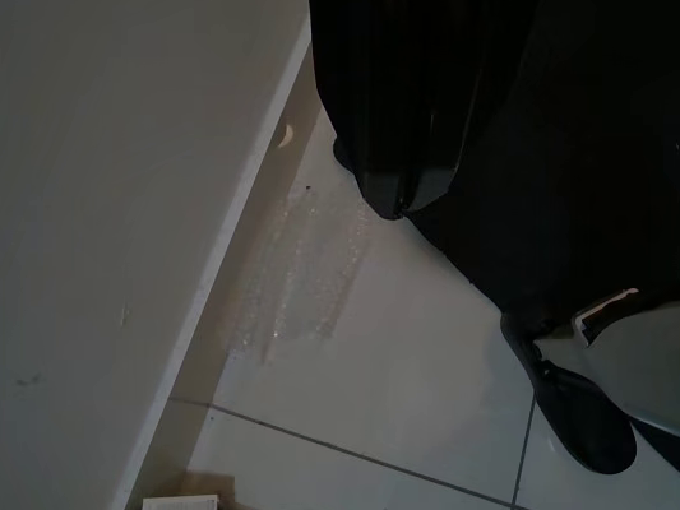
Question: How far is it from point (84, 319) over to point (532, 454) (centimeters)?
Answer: 47.9

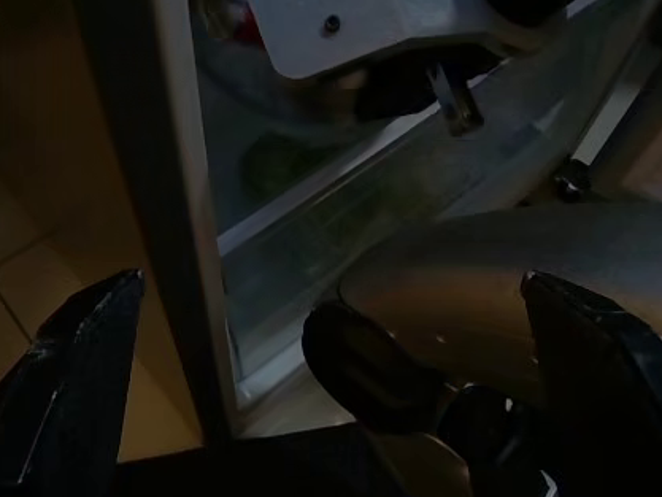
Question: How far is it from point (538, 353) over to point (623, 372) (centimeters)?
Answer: 3.0

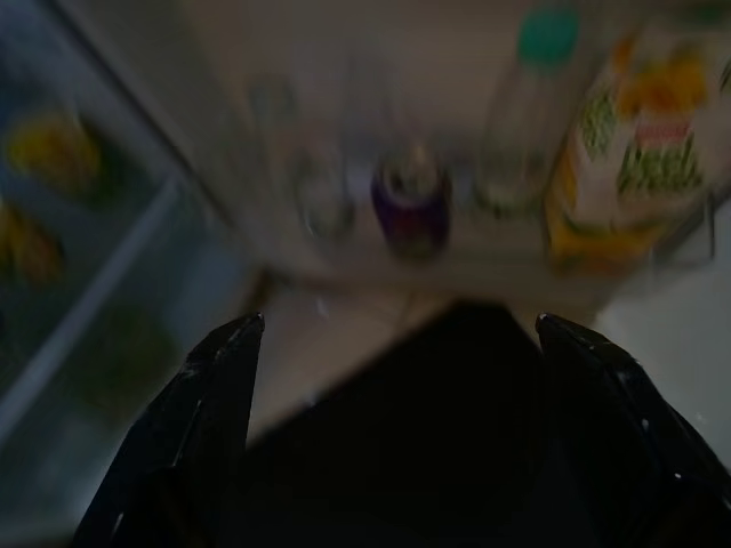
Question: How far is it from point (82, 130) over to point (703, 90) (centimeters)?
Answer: 54.6

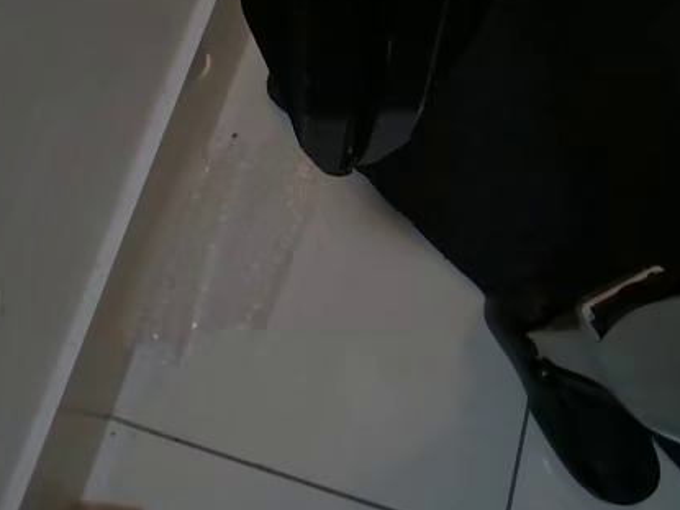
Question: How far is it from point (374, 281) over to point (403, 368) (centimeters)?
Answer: 8.8

